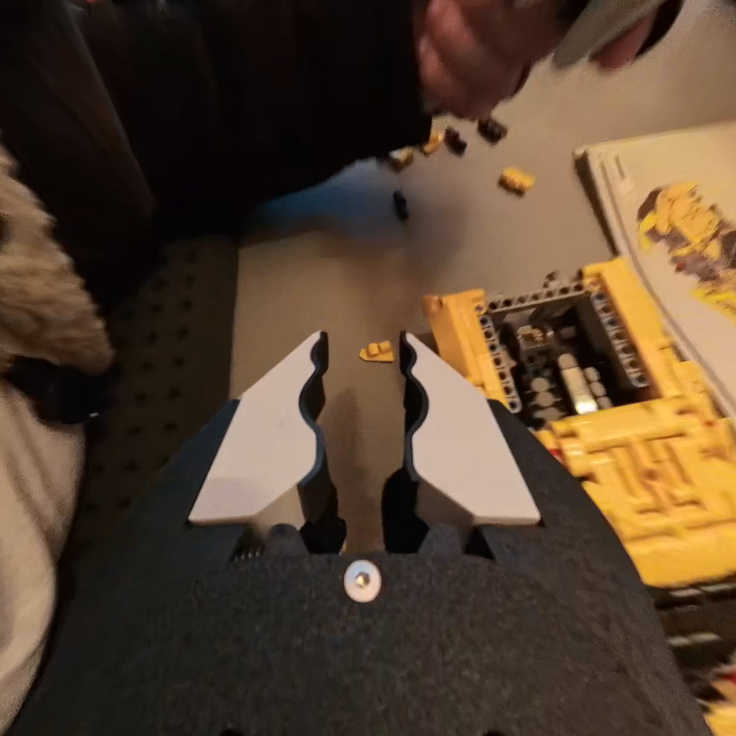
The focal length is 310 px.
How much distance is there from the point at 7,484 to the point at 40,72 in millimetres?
171

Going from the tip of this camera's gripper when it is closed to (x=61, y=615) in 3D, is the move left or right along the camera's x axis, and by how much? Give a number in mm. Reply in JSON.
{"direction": "left", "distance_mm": 164}

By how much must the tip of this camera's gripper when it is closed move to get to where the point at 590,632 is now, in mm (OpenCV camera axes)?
(33, 53, -108)

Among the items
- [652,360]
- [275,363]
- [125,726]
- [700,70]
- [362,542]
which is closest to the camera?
[125,726]

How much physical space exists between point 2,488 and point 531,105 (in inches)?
17.21

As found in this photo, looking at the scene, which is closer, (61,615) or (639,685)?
(639,685)

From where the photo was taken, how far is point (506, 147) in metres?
0.26

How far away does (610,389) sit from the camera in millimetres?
169

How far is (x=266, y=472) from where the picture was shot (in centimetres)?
7.2

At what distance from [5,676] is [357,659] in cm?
21.5

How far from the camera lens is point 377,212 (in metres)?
0.26

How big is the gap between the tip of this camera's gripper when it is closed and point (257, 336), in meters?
0.11

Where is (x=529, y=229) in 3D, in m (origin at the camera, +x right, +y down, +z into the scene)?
(0.124, -0.106, 0.236)

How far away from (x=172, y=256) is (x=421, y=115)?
0.20 metres

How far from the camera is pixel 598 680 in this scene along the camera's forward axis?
4.0cm

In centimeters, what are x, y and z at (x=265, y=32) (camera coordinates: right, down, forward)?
(-5.4, -17.7, 16.3)

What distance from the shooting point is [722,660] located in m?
0.12

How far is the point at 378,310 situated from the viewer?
0.747 ft

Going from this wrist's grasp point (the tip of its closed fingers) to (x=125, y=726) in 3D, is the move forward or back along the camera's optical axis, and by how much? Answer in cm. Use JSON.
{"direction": "back", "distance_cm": 11.5}

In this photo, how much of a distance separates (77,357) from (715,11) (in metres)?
0.58

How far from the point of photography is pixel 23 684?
150 mm

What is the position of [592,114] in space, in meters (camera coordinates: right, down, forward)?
(0.191, -0.216, 0.263)

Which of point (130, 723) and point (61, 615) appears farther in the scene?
point (61, 615)

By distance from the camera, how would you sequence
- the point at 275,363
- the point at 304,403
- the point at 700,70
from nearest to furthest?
1. the point at 304,403
2. the point at 275,363
3. the point at 700,70

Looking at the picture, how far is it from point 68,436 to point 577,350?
0.29 m

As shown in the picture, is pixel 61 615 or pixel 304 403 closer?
pixel 304 403

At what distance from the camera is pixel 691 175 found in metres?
0.23
